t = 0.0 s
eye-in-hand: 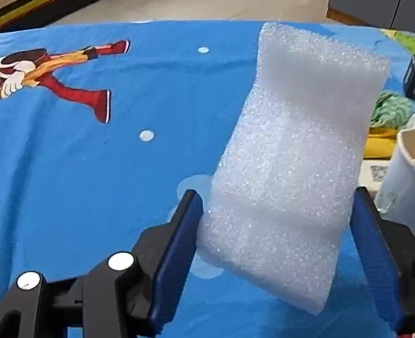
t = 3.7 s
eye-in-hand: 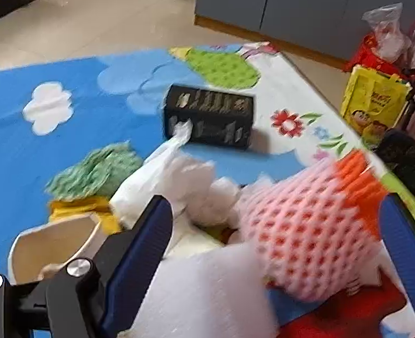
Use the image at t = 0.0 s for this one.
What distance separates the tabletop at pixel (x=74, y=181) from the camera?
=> About 25.4 cm.
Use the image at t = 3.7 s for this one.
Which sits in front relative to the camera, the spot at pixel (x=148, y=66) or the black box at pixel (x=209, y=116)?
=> The black box at pixel (x=209, y=116).
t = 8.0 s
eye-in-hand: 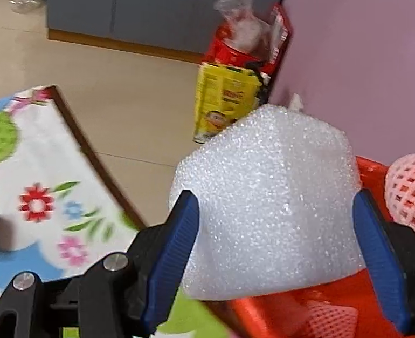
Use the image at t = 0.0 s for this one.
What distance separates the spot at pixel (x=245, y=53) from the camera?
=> About 36.8 cm.
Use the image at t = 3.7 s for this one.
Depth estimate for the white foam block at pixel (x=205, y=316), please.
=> About 13.8 cm.
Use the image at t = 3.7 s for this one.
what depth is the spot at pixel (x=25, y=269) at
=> About 14.3 cm.
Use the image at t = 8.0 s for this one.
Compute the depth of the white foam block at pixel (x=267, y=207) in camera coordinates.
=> About 11.2 cm.
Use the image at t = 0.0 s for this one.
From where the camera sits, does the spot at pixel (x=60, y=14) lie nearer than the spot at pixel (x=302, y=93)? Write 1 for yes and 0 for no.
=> 0
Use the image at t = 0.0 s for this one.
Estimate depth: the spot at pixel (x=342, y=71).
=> About 10.9 cm.
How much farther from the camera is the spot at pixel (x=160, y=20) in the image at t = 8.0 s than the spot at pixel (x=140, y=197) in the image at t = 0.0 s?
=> 126.7 cm.
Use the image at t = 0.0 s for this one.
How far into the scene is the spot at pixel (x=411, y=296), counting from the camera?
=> About 6.1 cm.
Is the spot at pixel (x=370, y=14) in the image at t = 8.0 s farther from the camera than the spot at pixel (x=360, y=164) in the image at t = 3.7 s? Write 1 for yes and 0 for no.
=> 1
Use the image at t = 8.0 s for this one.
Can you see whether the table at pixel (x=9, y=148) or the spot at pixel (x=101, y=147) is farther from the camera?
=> The spot at pixel (x=101, y=147).
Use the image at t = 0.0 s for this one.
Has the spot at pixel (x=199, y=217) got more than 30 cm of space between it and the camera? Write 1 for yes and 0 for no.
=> 0
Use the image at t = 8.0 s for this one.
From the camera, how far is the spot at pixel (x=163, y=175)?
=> About 114.7 cm.
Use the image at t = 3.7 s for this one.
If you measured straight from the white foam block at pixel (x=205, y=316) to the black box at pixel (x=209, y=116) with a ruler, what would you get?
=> About 19.2 cm.
